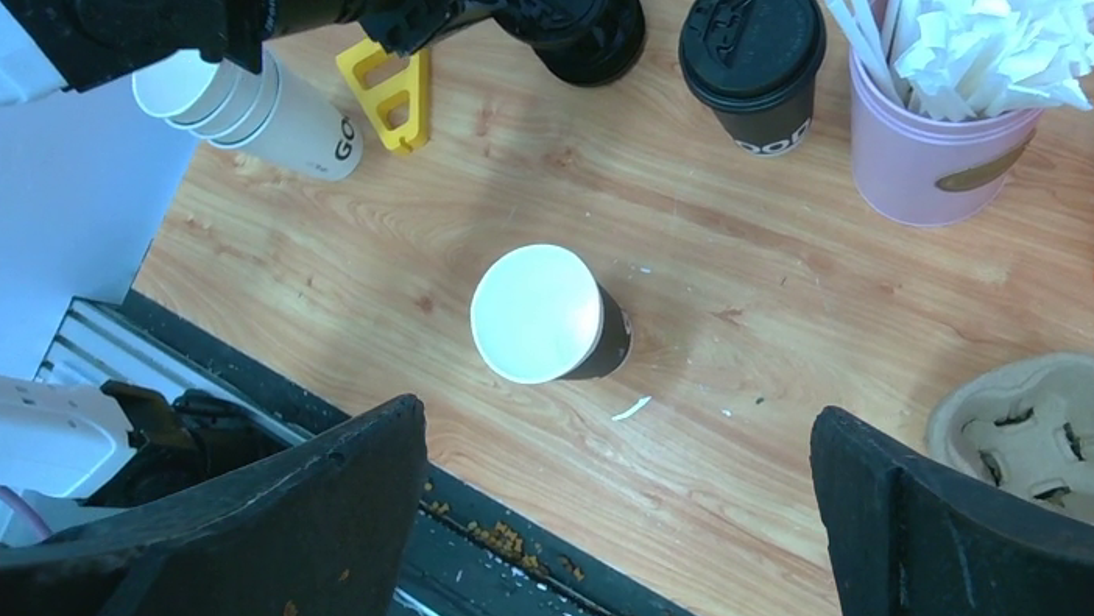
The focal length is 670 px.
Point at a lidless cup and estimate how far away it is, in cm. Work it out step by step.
Position in the image: (535, 311)
Edge pixels: (542, 243), (555, 380)
Size in pixels = √((555 - 542)² + (380 - 243)²) = 138 px
True size ≈ 8.8 cm
Distance = focal length × true size / size in pixels = 670 × 8.8 / 138 = 42.7 cm
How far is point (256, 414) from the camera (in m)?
0.612
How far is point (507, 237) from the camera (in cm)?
56.2
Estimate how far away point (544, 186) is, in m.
0.559
